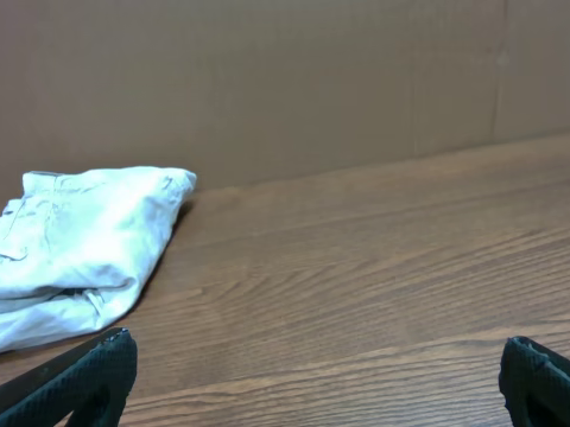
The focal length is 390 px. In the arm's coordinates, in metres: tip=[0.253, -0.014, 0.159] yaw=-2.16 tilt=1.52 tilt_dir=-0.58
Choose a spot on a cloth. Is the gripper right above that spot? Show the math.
Cloth: at (46, 278)
Going straight down, the gripper lands: below the picture
Error right in the picture ~ -0.266 m
Error up in the picture ~ 0.213 m
Picture right, in the arm's axes = (cos(yaw), sin(yaw)) = (cos(-2.16), sin(-2.16)) = (-0.556, -0.831)
Picture up, in the arm's axes = (-sin(yaw), cos(yaw)) = (0.831, -0.556)
Move = error right * picture right + error up * picture up = -0.266 * (-0.556, -0.831) + 0.213 * (0.831, -0.556) = (0.325, 0.103) m
Goal = tip + move = (0.253, -0.014) + (0.325, 0.103) = (0.578, 0.089) m
Distance to move = sqrt(0.325**2 + 0.103**2) = 0.341 m
Lined up (within 0.02 m)? 0.341 >= 0.02, so no
